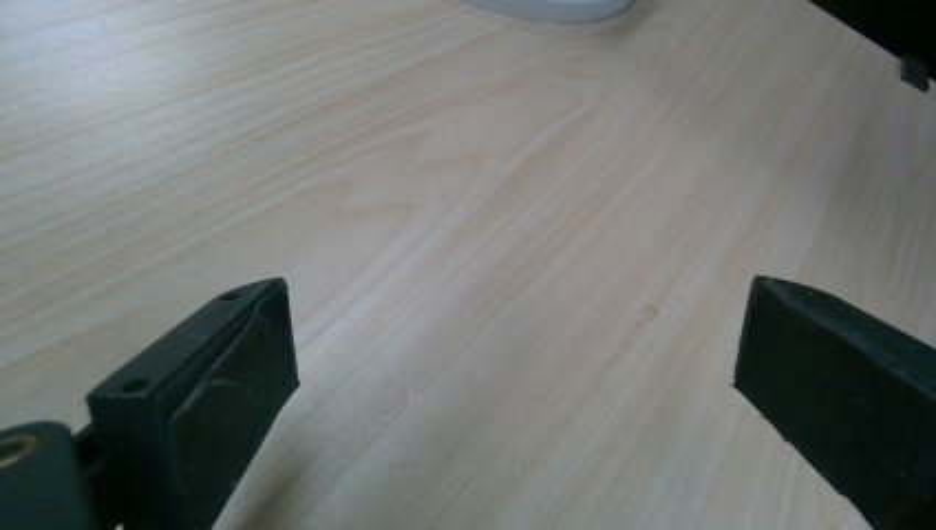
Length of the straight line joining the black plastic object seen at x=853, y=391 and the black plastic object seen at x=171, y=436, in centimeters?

10.5 centimetres

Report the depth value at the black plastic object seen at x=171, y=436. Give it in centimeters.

6.6 centimetres

